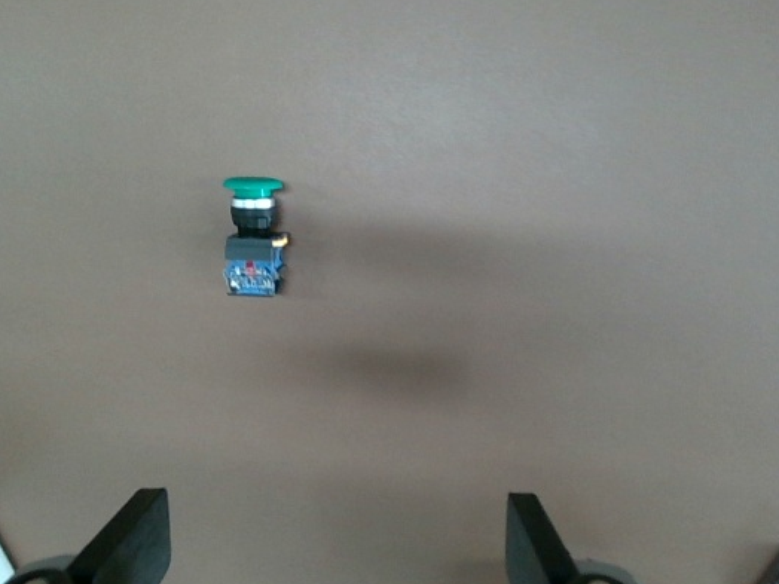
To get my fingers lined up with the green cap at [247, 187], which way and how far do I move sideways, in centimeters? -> Left by 7.4 cm.
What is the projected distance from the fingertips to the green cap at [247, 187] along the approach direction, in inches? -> About 8.7 in.
